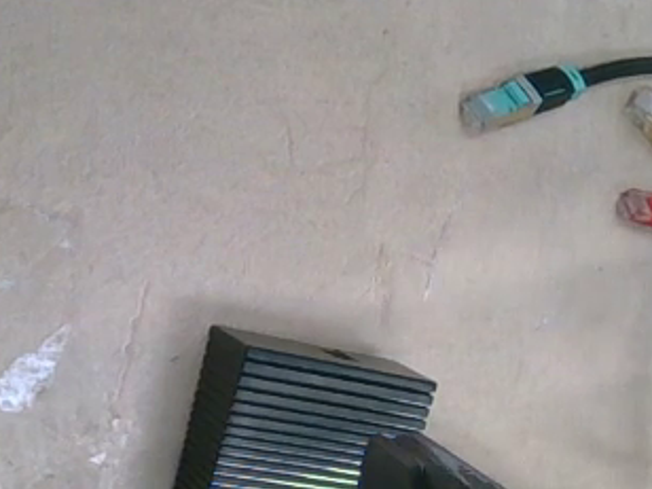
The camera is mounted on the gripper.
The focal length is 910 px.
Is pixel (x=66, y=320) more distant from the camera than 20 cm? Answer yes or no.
yes

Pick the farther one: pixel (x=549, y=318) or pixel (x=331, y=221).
pixel (x=549, y=318)

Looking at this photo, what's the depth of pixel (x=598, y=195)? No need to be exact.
approx. 35 cm

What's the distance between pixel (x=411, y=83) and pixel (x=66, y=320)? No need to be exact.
approx. 13 cm

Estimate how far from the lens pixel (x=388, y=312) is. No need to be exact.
approx. 31 cm

